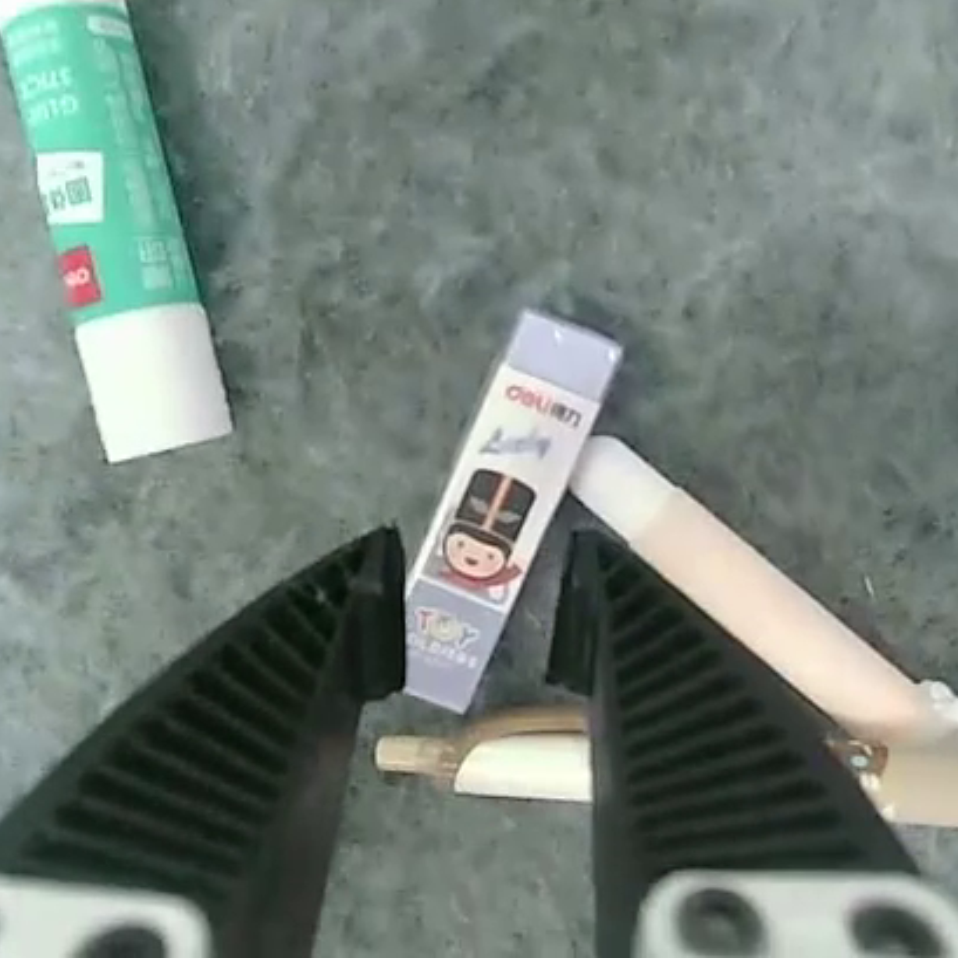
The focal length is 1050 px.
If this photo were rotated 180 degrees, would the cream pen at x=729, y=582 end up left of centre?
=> yes
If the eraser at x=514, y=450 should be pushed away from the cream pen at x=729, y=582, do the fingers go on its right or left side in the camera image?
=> right
